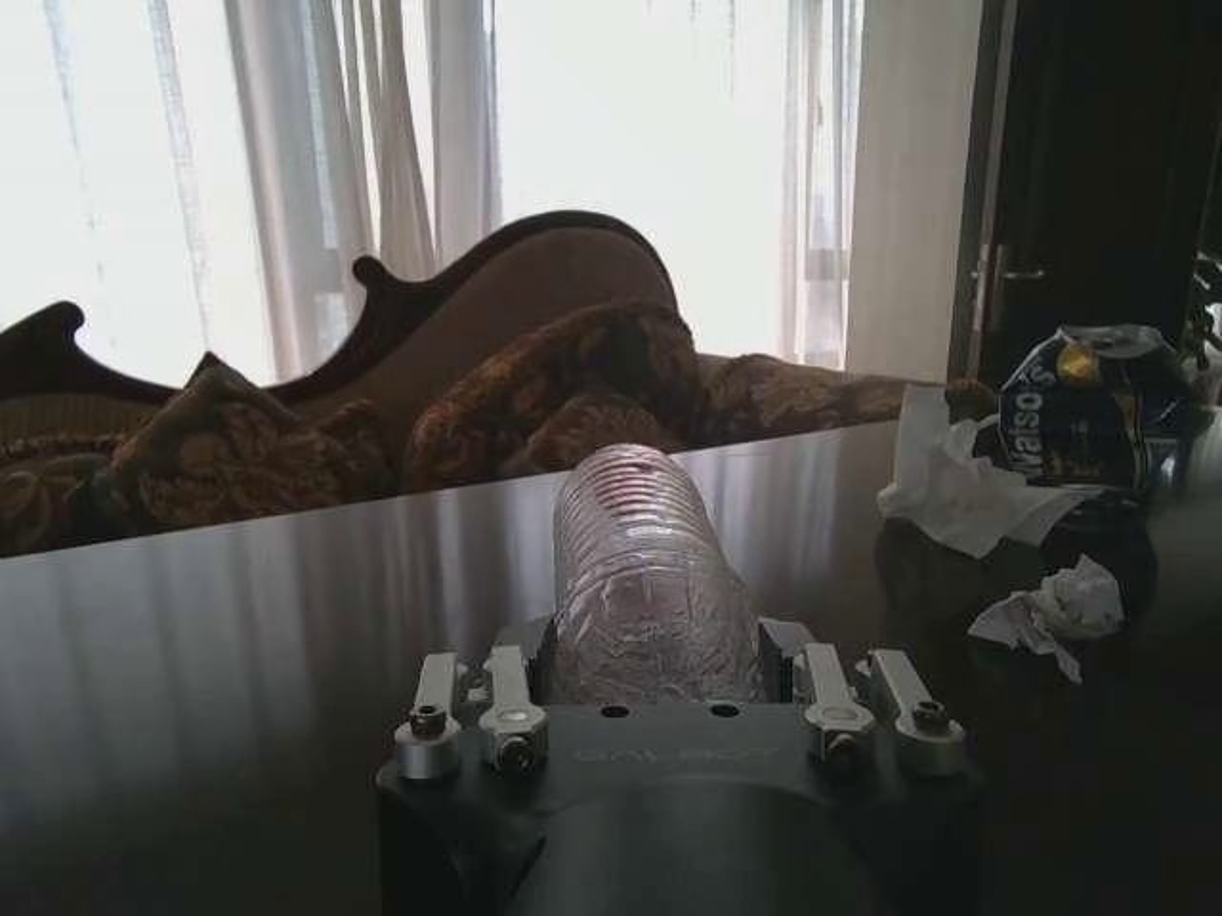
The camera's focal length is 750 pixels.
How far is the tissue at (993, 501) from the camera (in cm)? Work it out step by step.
Actual span ≈ 8.7 cm
Endpoints: (896, 442), (1047, 535)
Span in the image = √((1047 − 896)² + (535 − 442)²) = 177 px
Depth = focal length × actual span ÷ span in the image = 750 × 8.7 ÷ 177 = 36.9 cm
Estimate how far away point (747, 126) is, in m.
2.66
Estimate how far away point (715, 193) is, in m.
2.65
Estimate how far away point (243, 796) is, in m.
0.20
